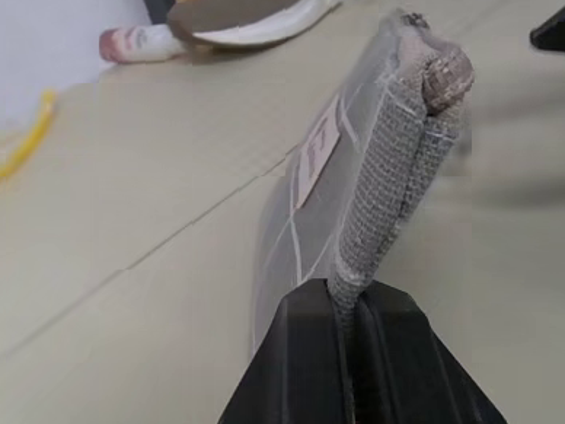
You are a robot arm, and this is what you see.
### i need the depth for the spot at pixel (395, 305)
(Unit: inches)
Approximately 3.0 inches.

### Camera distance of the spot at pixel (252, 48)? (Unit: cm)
Depth: 56.0 centimetres.

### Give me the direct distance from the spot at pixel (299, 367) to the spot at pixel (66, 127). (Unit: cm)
It's about 50.6 centimetres.

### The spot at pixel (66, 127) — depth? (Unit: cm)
That's 52.4 centimetres.

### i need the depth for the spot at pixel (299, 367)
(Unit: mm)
The depth is 67 millimetres.

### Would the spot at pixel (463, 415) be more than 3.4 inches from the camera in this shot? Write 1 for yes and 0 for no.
0

